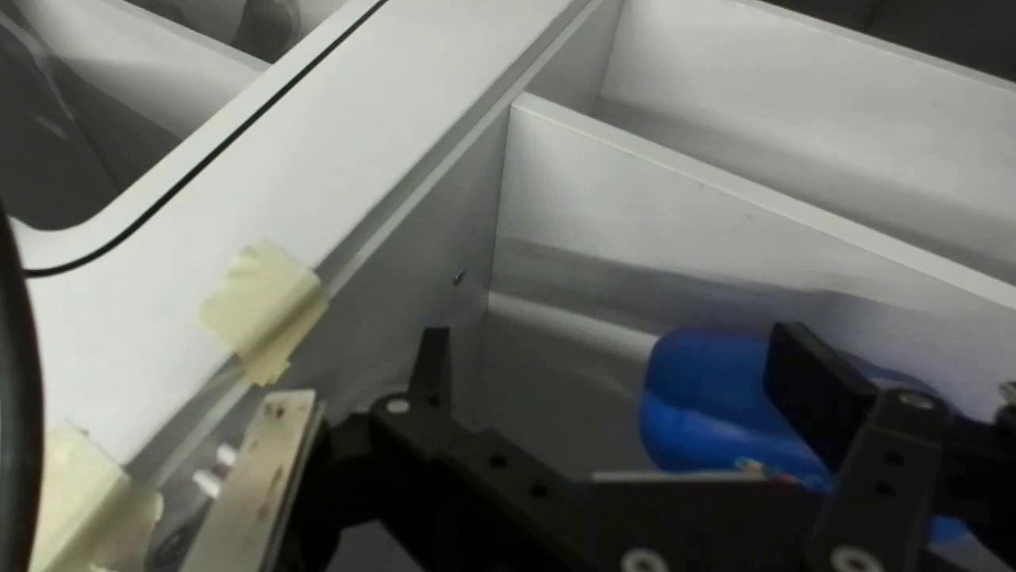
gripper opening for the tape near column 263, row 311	0.9 in.
